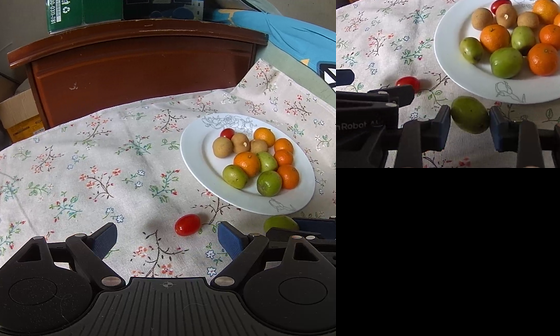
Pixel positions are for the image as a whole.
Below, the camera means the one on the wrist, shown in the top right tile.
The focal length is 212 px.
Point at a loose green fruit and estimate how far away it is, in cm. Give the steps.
Position in the image: (470, 118)
Opposite edges: (454, 99), (485, 130)
Apparent size = sqrt((485 - 454)^2 + (130 - 99)^2) = 44 px
Actual size: about 3.0 cm
Depth = focal length * actual size / apparent size = 212 * 3.0 / 44 = 14.5 cm
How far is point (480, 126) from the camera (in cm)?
13.4
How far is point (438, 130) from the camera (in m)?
0.099
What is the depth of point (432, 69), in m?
0.243
